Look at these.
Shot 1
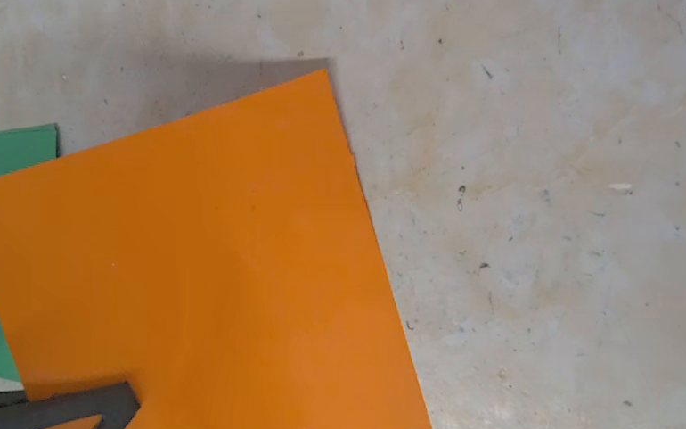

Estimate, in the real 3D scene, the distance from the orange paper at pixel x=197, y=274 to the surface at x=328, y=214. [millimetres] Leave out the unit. 73
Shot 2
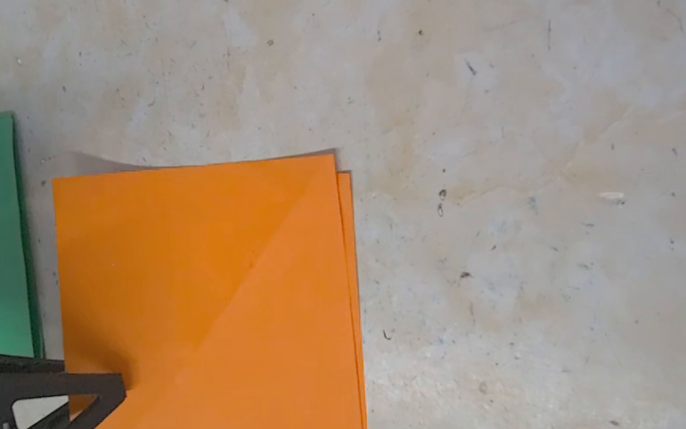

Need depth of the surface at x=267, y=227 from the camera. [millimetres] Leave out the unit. 326
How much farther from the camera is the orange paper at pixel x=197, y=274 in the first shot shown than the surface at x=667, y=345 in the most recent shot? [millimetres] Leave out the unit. 47
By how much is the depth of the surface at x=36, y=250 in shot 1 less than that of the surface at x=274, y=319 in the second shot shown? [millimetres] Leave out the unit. 68
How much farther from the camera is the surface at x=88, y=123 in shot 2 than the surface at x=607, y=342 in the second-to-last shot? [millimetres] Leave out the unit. 99
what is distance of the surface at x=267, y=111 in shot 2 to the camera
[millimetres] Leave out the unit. 315
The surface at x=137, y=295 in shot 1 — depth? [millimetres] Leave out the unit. 284
